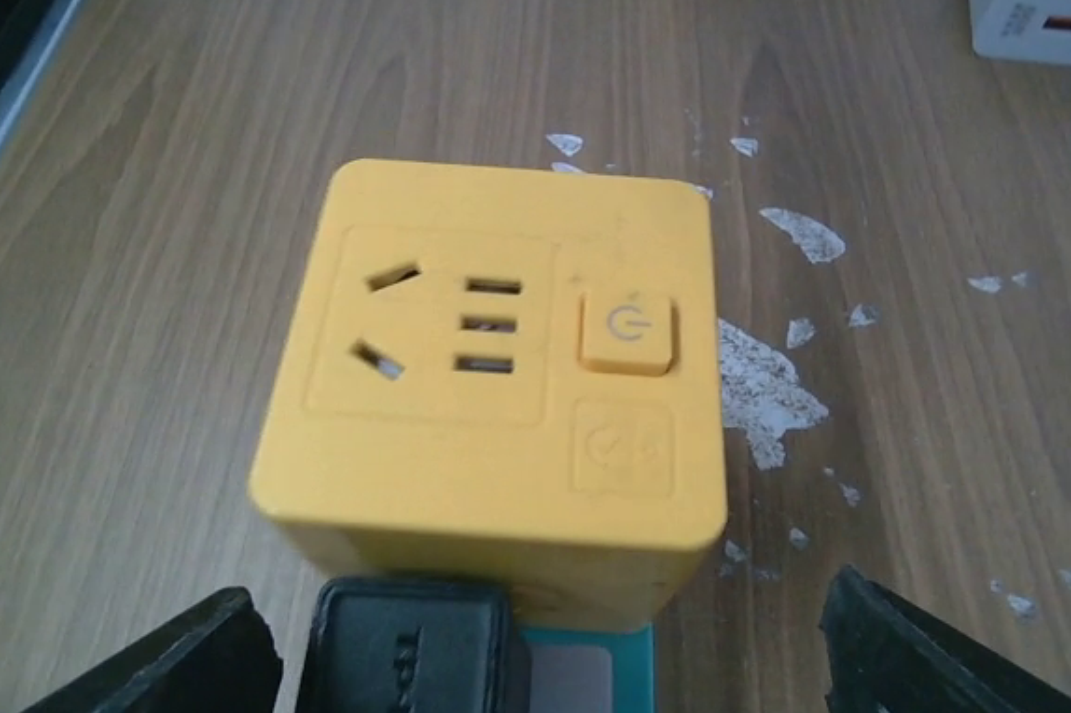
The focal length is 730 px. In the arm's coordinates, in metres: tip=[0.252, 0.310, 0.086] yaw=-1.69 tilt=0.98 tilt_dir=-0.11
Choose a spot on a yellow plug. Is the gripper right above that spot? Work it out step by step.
Yellow plug: at (495, 405)
Going straight down, the gripper lands at: (553, 675)
Error right in the image ≈ -0.007 m
Error up in the image ≈ 0.024 m
Image right, in the arm's axes = (cos(yaw), sin(yaw)) = (cos(-1.69), sin(-1.69)) = (-0.119, -0.993)
Image up, in the arm's axes = (-sin(yaw), cos(yaw)) = (0.993, -0.119)
Move = error right × image right + error up × image up = -0.007 × (-0.119, -0.993) + 0.024 × (0.993, -0.119) = (0.025, 0.004) m
Goal = tip + move = (0.252, 0.310) + (0.025, 0.004) = (0.277, 0.314) m
Length of the move = √(0.025² + 0.004²) = 0.025 m
Lined up (within 0.02 m)? 0.025 ≥ 0.02, so no
